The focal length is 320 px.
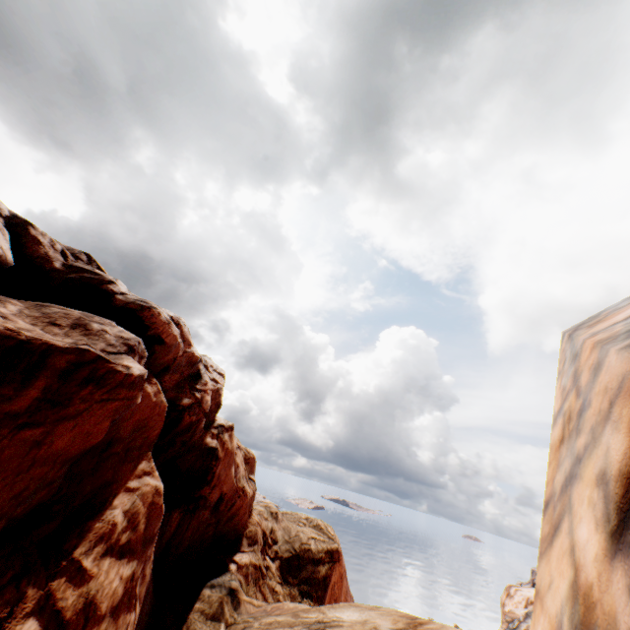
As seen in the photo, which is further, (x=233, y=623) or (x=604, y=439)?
(x=233, y=623)

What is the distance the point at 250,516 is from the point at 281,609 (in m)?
7.30

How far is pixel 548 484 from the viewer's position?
4.07m

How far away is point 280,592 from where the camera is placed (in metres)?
17.4

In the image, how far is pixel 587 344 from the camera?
162 inches

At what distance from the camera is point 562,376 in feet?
16.6

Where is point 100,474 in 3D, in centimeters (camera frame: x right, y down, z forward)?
(-618, 461, 909)

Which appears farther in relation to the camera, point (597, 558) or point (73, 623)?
point (73, 623)

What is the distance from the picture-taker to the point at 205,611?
12.2 meters

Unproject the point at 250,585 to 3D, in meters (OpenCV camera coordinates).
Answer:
(-3.19, 13.35, 15.56)

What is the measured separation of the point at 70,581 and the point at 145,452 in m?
4.37

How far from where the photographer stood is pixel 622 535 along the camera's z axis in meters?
2.00

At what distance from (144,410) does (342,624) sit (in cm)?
960

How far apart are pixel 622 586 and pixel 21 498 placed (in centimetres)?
915

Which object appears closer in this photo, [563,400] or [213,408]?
[563,400]

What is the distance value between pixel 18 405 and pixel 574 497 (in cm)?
853

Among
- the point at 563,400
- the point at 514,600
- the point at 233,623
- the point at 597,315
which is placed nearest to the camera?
the point at 563,400

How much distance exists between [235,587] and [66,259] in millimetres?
15426

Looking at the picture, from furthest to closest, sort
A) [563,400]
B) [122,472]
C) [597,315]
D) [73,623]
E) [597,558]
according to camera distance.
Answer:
[122,472], [73,623], [597,315], [563,400], [597,558]

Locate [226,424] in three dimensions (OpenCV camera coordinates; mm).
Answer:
(-5087, 6337, 18188)

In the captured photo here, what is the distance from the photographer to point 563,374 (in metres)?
5.02

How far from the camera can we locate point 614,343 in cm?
329

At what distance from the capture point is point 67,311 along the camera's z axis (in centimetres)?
852
